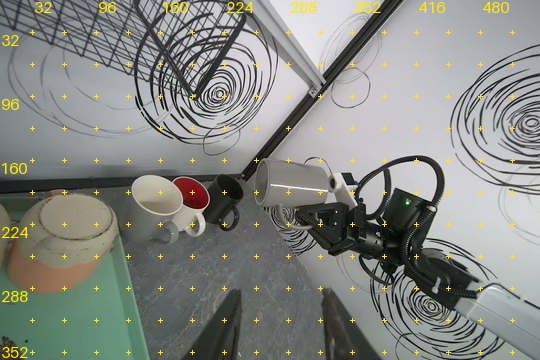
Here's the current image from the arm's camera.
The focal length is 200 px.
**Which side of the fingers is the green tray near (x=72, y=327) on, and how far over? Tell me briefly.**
Approximately 26.3 cm left.

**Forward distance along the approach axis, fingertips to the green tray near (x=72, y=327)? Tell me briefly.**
8.7 cm or so.

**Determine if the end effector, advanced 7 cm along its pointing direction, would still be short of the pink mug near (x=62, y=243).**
Yes.

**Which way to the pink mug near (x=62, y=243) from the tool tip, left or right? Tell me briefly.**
My answer: left.

